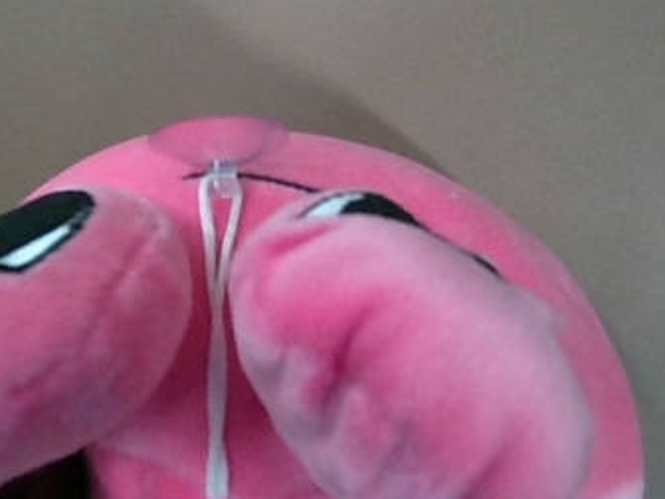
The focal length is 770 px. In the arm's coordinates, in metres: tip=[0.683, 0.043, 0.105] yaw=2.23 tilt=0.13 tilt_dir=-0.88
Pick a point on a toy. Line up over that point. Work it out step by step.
Toy: at (337, 393)
Spot straight below the gripper: (263, 448)
Error right in the image ~ 0.020 m
Error up in the image ~ 0.034 m
Image right, in the arm's axes = (cos(yaw), sin(yaw)) = (cos(2.23), sin(2.23)) = (-0.612, 0.790)
Image up, in the arm's axes = (-sin(yaw), cos(yaw)) = (-0.790, -0.612)
Move = error right * image right + error up * image up = 0.020 * (-0.612, 0.790) + 0.034 * (-0.790, -0.612) = (-0.039, -0.005) m
Goal = tip + move = (0.683, 0.043) + (-0.039, -0.005) = (0.644, 0.038) m
Length of the move = sqrt((-0.039)**2 + (-0.005)**2) = 0.039 m
Lined up before moving (within 0.02 m)? 0.039 >= 0.02, so no
